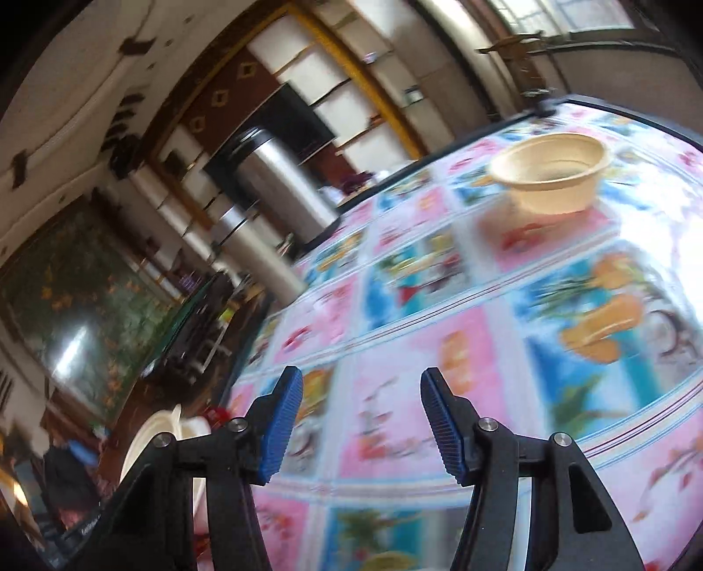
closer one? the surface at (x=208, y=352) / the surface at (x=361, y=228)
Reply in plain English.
Closer: the surface at (x=361, y=228)

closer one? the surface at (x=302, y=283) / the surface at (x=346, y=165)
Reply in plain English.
Closer: the surface at (x=302, y=283)

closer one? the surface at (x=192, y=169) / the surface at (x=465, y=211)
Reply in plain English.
Closer: the surface at (x=465, y=211)

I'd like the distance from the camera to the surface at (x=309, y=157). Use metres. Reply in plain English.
Looks like 2.13 meters.

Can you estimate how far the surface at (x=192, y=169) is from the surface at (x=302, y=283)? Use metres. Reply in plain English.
Roughly 2.87 meters.

